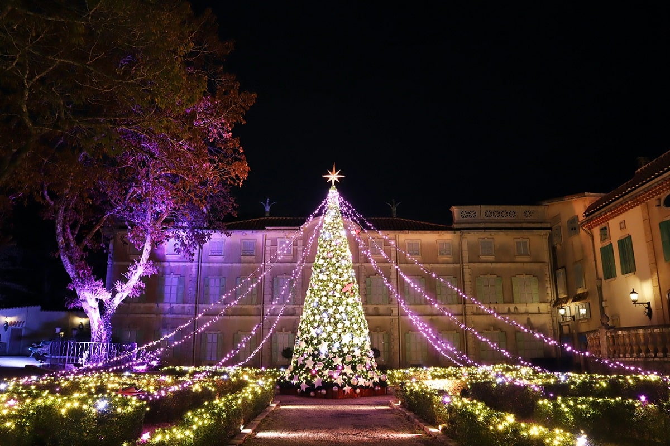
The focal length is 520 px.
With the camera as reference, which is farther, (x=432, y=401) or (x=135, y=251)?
(x=135, y=251)

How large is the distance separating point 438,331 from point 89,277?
17.2 m

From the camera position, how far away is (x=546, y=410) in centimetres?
870

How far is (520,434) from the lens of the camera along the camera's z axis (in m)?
5.99

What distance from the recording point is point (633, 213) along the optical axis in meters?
17.6

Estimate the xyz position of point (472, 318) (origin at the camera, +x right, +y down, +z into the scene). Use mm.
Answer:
(7298, 5048, 27344)

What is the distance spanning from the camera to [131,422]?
7.54 m

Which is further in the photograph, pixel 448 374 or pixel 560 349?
pixel 560 349

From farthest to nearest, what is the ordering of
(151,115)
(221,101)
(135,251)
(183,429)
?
(135,251), (221,101), (151,115), (183,429)

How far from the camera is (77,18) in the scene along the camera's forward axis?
908 cm

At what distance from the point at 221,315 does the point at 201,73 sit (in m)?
16.8

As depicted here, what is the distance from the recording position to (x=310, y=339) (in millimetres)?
15211

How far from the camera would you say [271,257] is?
2786 centimetres

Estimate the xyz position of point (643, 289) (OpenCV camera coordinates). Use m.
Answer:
(10.24, 2.22, 17.12)

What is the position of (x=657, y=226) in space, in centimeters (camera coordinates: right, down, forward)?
(1018, 11, 1625)

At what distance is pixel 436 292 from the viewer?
27797 millimetres

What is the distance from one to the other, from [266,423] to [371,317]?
57.5 feet

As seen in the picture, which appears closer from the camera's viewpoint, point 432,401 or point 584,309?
point 432,401

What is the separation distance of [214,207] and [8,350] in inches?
741

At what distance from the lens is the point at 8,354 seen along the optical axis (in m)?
29.8

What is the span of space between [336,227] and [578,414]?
30.3 feet

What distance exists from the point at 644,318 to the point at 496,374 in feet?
16.8

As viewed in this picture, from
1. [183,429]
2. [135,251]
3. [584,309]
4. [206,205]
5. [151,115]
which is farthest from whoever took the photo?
[135,251]
